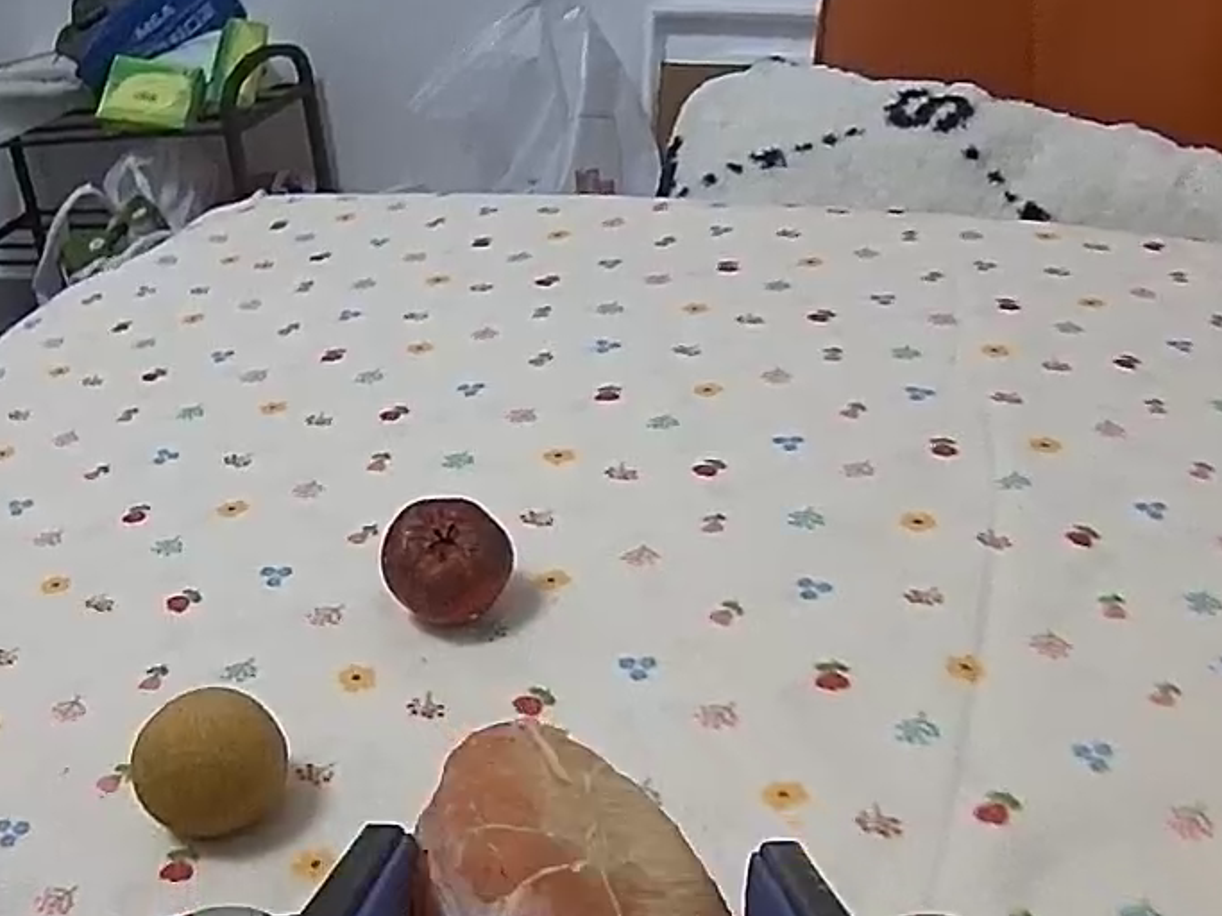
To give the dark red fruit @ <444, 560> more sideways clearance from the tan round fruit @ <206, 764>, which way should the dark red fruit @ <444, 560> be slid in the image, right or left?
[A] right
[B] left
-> [A]
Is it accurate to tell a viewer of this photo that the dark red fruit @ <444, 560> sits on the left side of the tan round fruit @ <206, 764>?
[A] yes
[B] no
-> [B]
